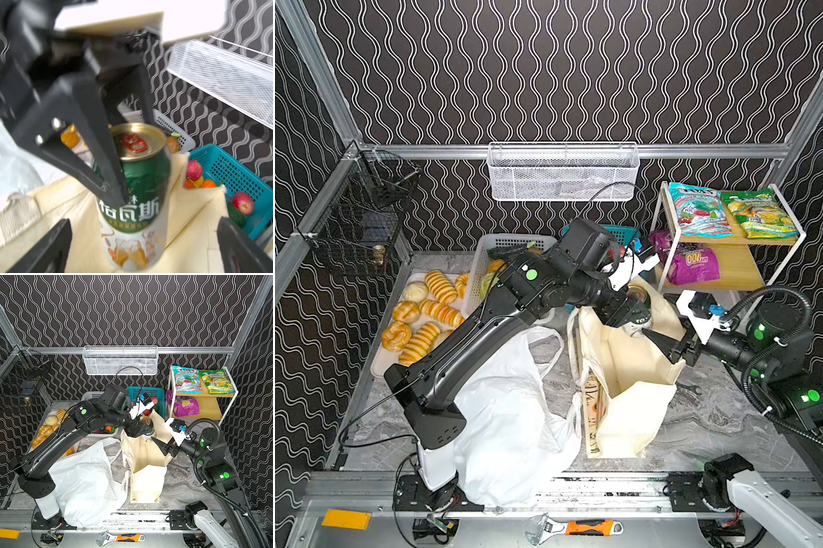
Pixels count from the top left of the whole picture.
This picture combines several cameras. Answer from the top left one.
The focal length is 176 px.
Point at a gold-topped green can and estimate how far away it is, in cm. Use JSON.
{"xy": [147, 179], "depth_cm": 11.7}
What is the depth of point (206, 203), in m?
0.263
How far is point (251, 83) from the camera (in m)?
0.407
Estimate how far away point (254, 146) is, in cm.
56.8
